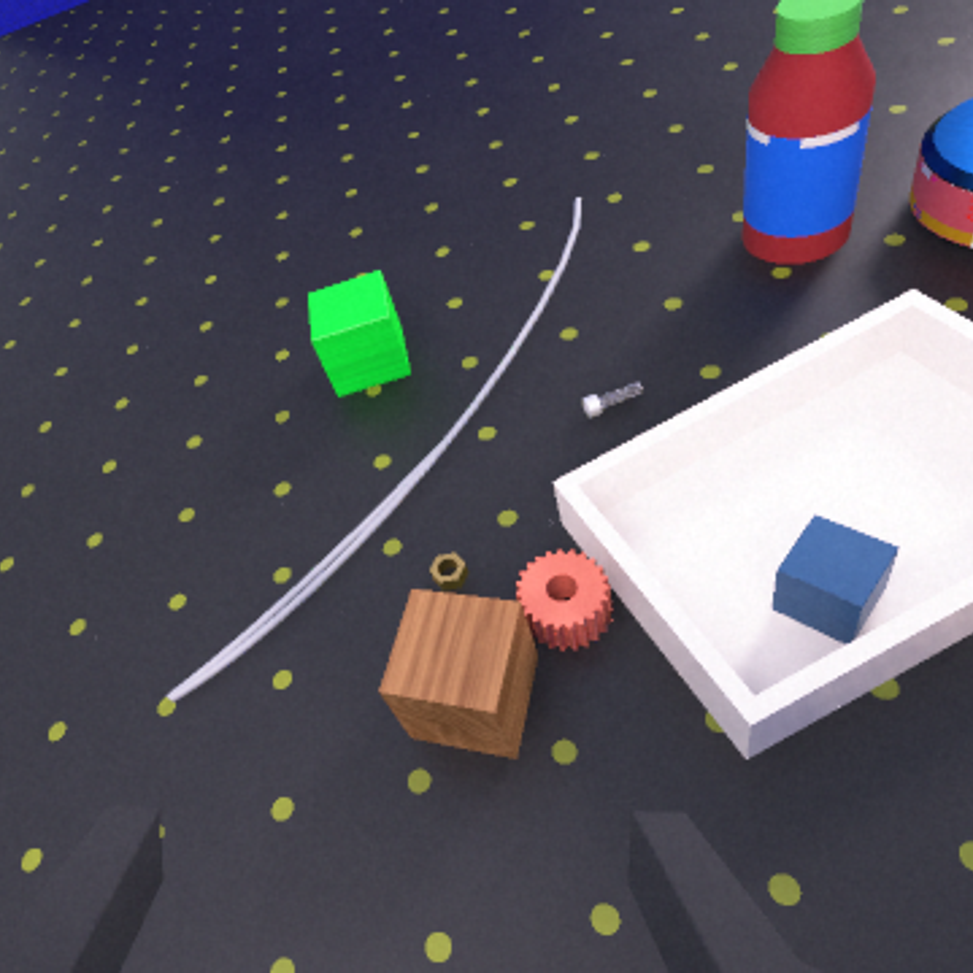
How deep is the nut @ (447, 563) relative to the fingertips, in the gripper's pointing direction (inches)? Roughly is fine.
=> Approximately 8in.
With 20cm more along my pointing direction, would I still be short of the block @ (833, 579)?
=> no
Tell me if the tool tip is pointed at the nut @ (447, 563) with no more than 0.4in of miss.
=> no
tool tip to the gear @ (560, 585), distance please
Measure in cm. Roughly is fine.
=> 18cm from the fingertips.
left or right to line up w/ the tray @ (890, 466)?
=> The answer is right.
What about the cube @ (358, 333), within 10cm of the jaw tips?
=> no
